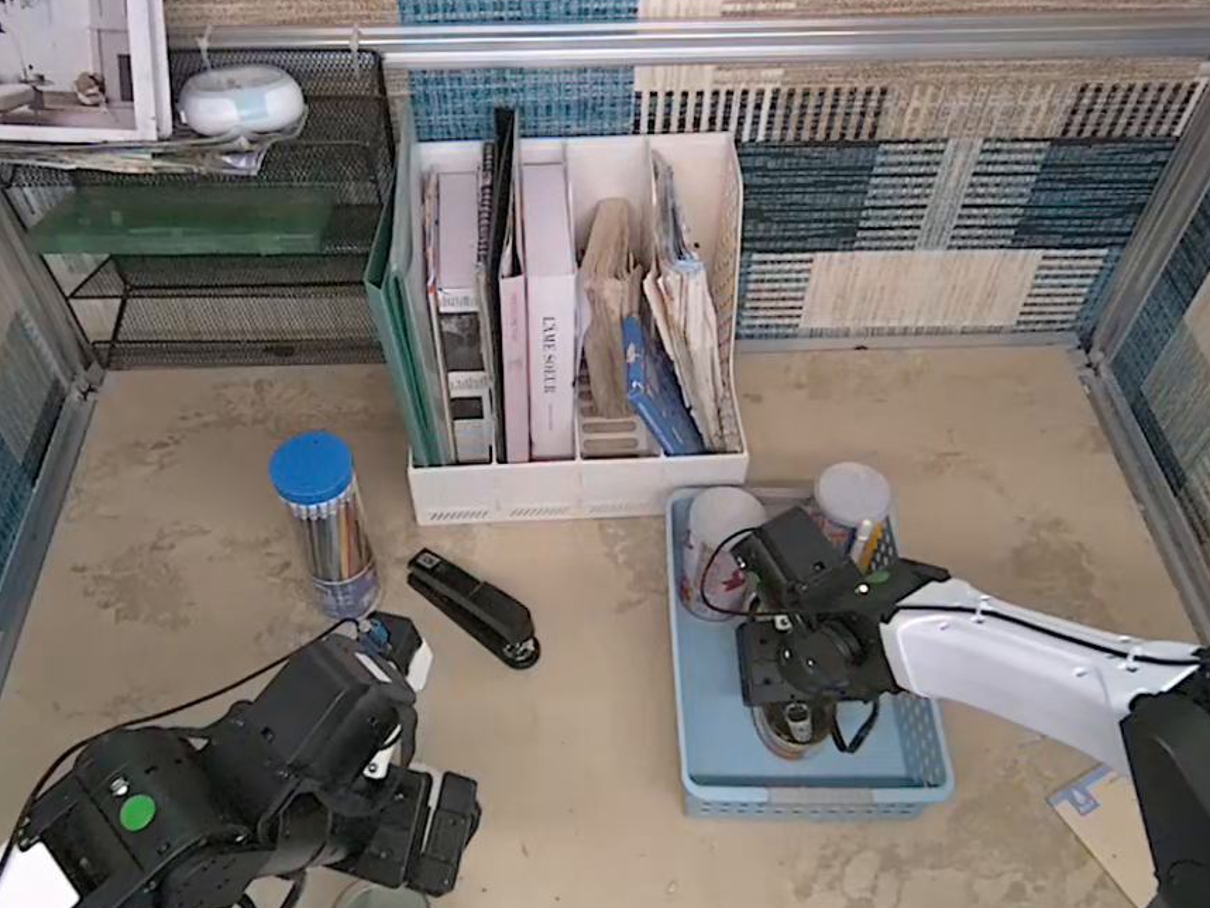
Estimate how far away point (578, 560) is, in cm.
105.2
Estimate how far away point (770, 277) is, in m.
1.207
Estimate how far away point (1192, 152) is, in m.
1.044
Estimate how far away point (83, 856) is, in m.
0.468
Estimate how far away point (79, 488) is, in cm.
111.8
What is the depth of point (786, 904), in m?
0.848
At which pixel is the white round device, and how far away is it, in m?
(229, 99), 0.874 m
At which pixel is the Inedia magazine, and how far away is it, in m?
(40, 4), 0.798 m
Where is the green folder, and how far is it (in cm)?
(399, 271), 84.9 cm
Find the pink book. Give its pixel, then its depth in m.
(542, 384), 1.013 m
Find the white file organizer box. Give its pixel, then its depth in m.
(580, 309), 0.957 m
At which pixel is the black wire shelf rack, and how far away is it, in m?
(233, 251), 0.942 m
